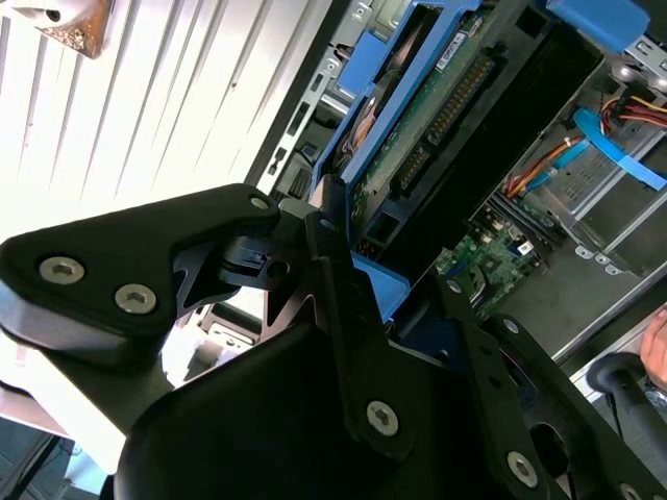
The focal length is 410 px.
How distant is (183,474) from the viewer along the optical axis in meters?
0.053

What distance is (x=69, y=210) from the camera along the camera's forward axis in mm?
552

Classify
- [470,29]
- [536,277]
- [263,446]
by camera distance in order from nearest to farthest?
1. [263,446]
2. [470,29]
3. [536,277]

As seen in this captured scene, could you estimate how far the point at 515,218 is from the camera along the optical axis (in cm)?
41.2

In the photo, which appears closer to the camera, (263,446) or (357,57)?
(263,446)

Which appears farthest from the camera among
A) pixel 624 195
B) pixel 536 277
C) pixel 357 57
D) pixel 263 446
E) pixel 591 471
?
pixel 536 277

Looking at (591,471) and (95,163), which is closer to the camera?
(591,471)

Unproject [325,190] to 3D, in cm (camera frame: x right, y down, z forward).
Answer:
(-0.3, -2.1, 15.1)

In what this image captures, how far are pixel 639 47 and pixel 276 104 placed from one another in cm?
32.9

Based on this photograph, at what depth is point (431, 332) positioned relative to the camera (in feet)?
0.376

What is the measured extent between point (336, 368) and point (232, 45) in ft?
1.449

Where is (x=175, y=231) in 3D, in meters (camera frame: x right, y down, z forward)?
(-0.033, -0.003, 0.087)

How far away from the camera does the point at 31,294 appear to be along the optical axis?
6.2cm

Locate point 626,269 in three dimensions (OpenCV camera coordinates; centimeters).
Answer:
(25.9, 1.9, 35.9)

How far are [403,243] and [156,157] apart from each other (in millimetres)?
455

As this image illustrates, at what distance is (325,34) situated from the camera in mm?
270

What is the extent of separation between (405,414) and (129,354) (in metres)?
0.047

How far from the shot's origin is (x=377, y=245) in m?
0.131

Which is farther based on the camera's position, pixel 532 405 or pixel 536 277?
pixel 536 277

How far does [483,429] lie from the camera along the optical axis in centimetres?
7.4

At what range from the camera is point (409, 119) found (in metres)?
0.131
